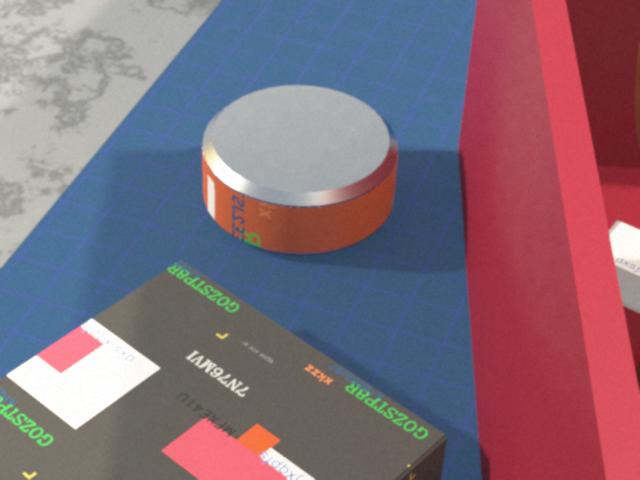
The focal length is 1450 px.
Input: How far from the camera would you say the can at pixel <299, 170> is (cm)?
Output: 61.1 cm
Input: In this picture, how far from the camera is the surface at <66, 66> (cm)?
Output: 188.8 cm
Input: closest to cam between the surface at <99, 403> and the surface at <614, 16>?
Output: the surface at <99, 403>
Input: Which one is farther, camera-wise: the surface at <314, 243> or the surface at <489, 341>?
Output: the surface at <314, 243>
